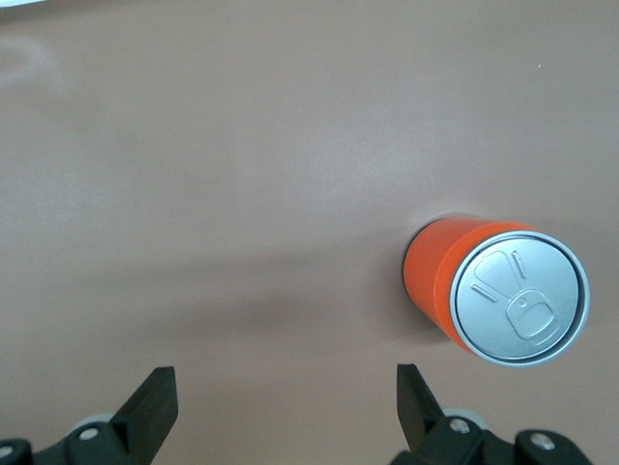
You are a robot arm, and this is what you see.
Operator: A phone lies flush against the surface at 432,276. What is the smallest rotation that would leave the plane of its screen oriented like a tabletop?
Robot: 87 degrees
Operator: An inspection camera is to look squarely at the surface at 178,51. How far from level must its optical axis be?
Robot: 90 degrees
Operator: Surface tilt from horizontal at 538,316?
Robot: 4 degrees
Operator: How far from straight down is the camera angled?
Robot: 5 degrees
